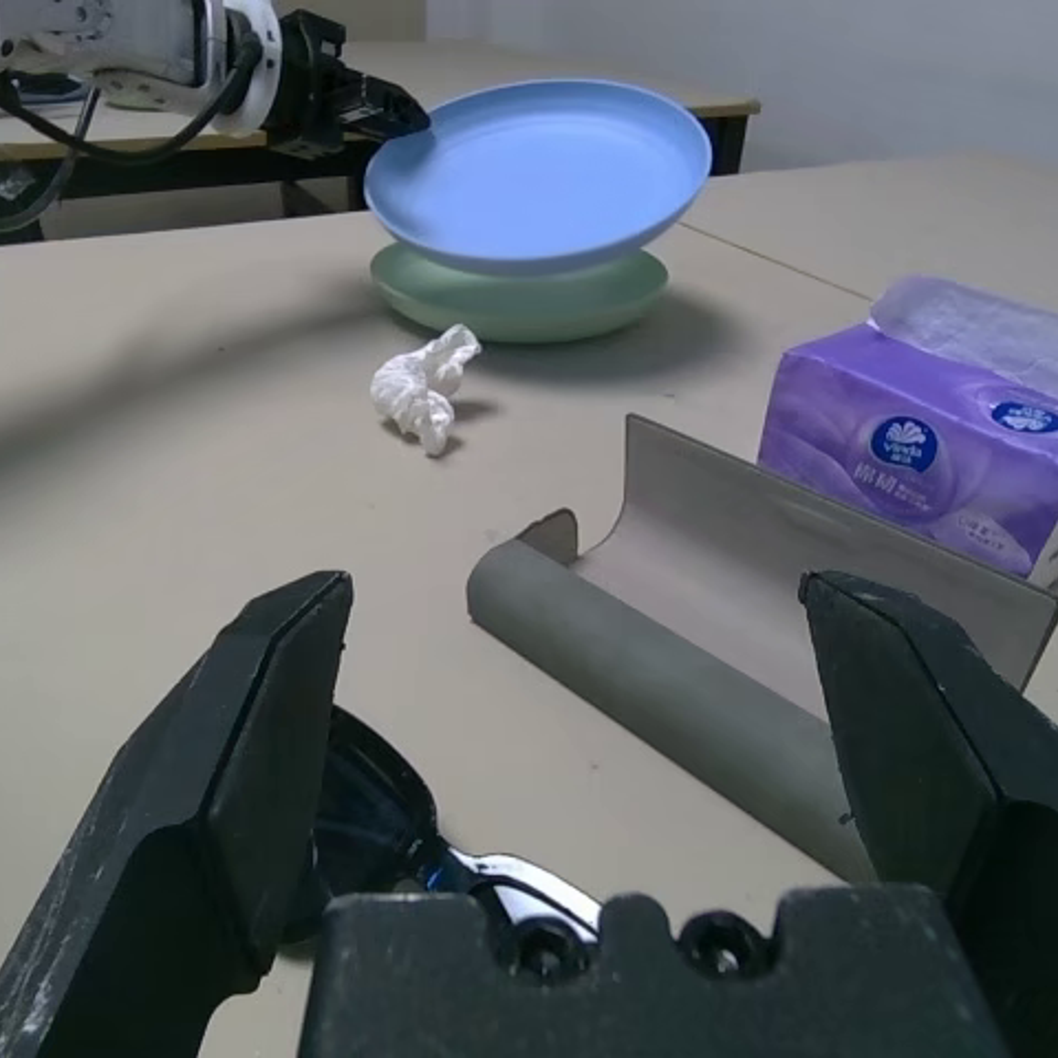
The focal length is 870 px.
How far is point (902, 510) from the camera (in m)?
0.332
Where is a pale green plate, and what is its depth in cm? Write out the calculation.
Position in the image: (589, 303)
Opposite edges: (379, 290), (654, 300)
Span in pixels = √((654 - 379)² + (300 - 290)²) = 275 px
Real span ≈ 16.4 cm
Depth = focal length × real span / span in pixels = 870 × 16.4 / 275 = 51.9 cm
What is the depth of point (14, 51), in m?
0.370
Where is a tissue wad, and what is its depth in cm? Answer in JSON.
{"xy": [990, 468], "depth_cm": 30.3}
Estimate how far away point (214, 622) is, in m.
0.292
